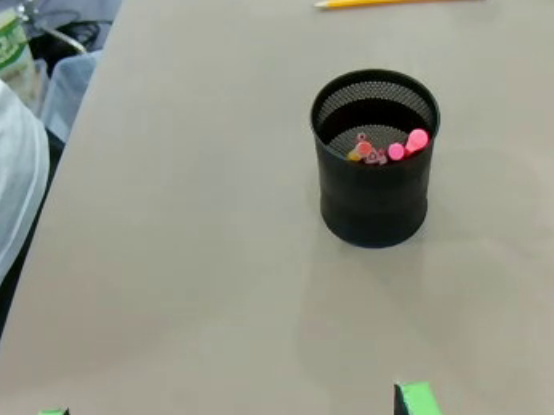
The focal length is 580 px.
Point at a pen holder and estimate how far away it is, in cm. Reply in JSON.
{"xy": [372, 204], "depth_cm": 37.1}
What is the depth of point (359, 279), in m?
0.408
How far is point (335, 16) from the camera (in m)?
0.551
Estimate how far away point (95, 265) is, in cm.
46.1
